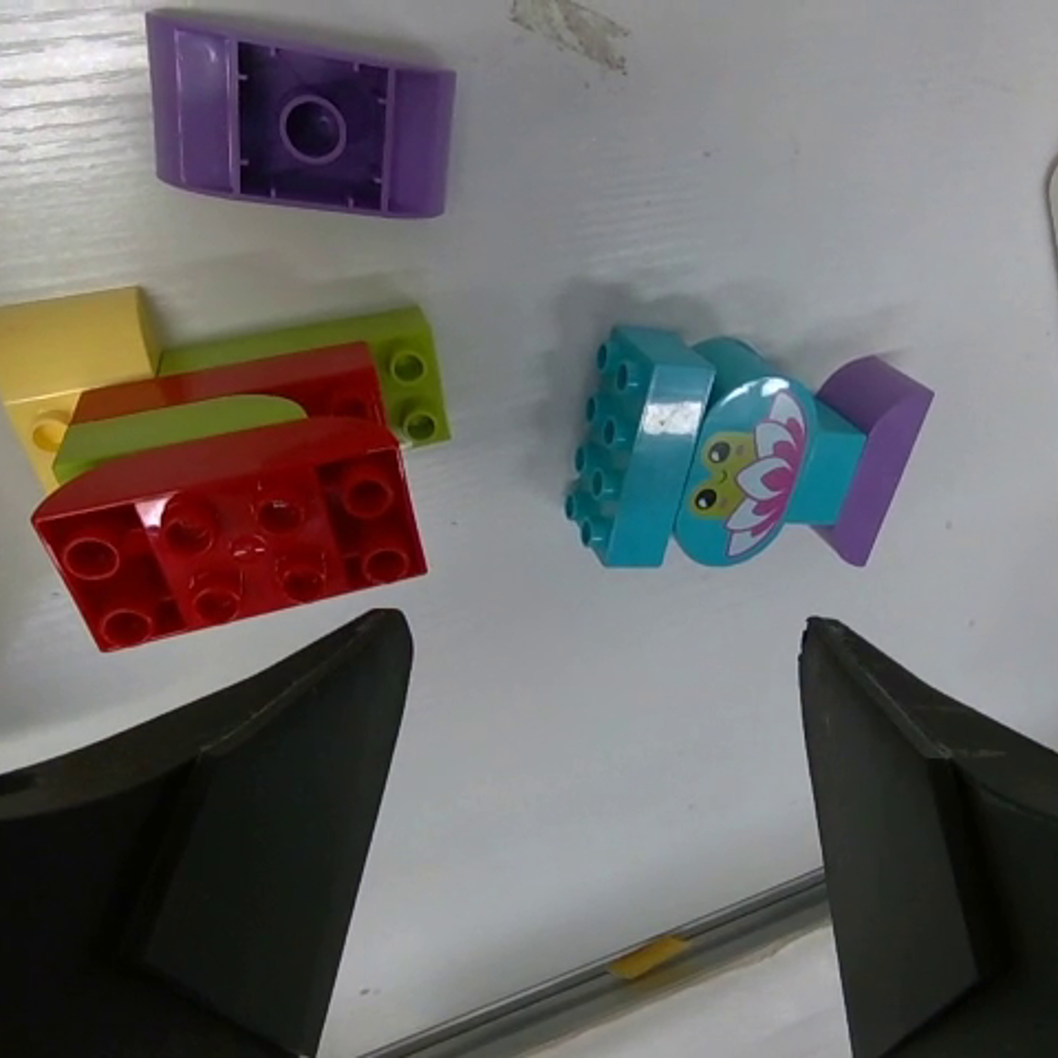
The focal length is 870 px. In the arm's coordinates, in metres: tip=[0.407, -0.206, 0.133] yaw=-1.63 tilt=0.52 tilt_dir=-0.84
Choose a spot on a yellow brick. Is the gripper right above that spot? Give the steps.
Yellow brick: pixel (62, 347)
Going straight down, the gripper lands at: (454, 401)
Gap right in the picture ~ -0.088 m
Gap up in the picture ~ 0.031 m
Picture right, in the arm's axes = (cos(yaw), sin(yaw)) = (cos(-1.63), sin(-1.63)) = (-0.059, -0.998)
Picture up, in the arm's axes = (-sin(yaw), cos(yaw)) = (0.998, -0.059)
Move = gap right * picture right + gap up * picture up = -0.088 * (-0.059, -0.998) + 0.031 * (0.998, -0.059) = (0.036, 0.086) m
New position = tip + move = (0.407, -0.206) + (0.036, 0.086) = (0.443, -0.120) m
Distance to move = sqrt(0.036**2 + 0.086**2) = 0.093 m
Lined up (within 0.02 m)? 0.093 >= 0.02, so no
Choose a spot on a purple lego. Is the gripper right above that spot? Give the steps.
Purple lego: pixel (263, 120)
Going straight down, the gripper lands at: (454, 401)
Gap right in the picture ~ -0.037 m
Gap up in the picture ~ 0.075 m
Picture right, in the arm's axes = (cos(yaw), sin(yaw)) = (cos(-1.63), sin(-1.63)) = (-0.059, -0.998)
Picture up, in the arm's axes = (-sin(yaw), cos(yaw)) = (0.998, -0.059)
Move = gap right * picture right + gap up * picture up = -0.037 * (-0.059, -0.998) + 0.075 * (0.998, -0.059) = (0.077, 0.033) m
New position = tip + move = (0.407, -0.206) + (0.077, 0.033) = (0.484, -0.173) m
Distance to move = sqrt(0.077**2 + 0.033**2) = 0.084 m
Lined up (within 0.02 m)? 0.084 >= 0.02, so no
